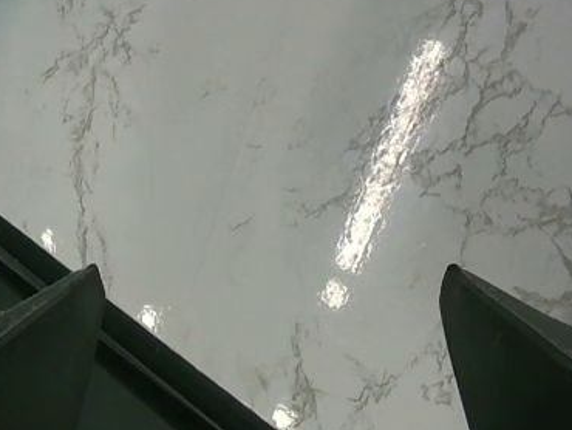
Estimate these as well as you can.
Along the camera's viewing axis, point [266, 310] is 11 inches out.
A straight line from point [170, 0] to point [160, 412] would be 8 inches long.
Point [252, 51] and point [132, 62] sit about 3 inches from each other.
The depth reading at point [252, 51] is 10 inches.
